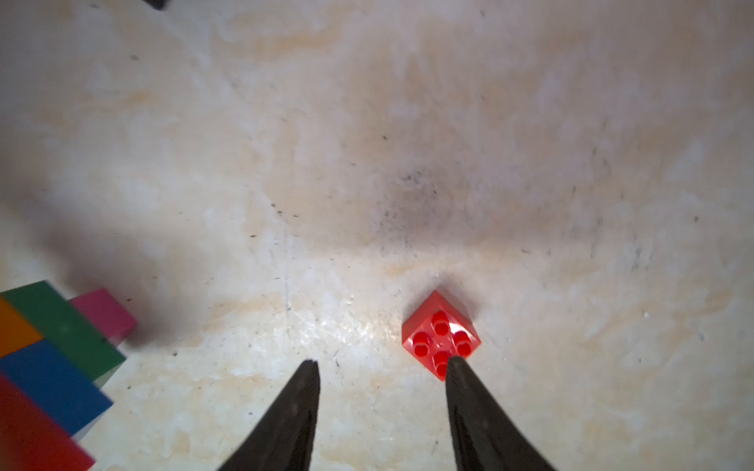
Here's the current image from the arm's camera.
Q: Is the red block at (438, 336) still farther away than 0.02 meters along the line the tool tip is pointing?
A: Yes
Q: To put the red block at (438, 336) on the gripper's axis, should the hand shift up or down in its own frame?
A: Down
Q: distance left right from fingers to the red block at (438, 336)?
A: Right by 0.032 meters
